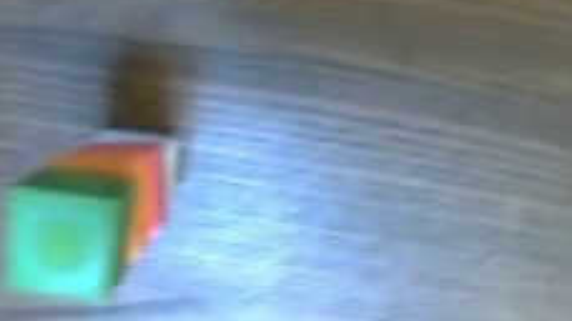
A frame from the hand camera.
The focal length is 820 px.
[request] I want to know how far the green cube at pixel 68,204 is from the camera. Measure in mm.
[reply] 195 mm
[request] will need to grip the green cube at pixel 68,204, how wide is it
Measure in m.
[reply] 0.03 m
